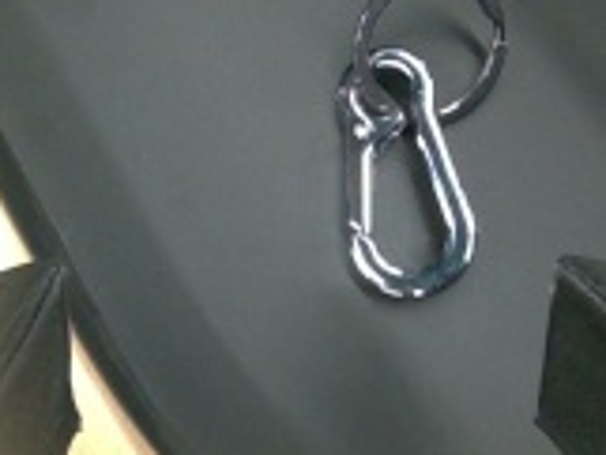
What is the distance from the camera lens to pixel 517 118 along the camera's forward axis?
0.17 metres

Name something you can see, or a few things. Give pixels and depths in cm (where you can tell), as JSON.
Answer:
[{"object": "key ring", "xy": [434, 28]}, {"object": "small carabiner clip", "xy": [408, 201], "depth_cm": 16.4}]

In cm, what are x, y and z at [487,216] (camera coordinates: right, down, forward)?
(3.6, -0.2, 16.5)

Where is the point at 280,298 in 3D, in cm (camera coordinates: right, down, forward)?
(-0.5, 1.4, 15.9)

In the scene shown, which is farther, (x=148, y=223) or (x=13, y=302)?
(x=148, y=223)

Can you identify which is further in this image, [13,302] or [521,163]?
[521,163]

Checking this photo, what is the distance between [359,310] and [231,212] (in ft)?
0.10

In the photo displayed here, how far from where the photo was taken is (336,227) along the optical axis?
0.16m

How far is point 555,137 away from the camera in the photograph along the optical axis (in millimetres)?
168

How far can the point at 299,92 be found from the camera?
0.547 feet

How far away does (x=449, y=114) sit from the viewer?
16.7cm

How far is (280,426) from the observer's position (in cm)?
15.4

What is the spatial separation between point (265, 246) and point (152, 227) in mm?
23

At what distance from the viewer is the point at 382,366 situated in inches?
6.21

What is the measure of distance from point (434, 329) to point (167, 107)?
69 mm

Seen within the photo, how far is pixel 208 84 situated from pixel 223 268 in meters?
0.04

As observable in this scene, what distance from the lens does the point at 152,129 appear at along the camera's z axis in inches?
6.44
